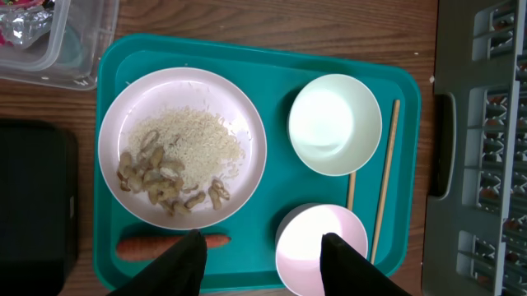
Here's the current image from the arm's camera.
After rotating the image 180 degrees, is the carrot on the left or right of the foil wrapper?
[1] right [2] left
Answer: [2]
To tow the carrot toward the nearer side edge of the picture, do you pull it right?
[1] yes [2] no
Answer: [2]
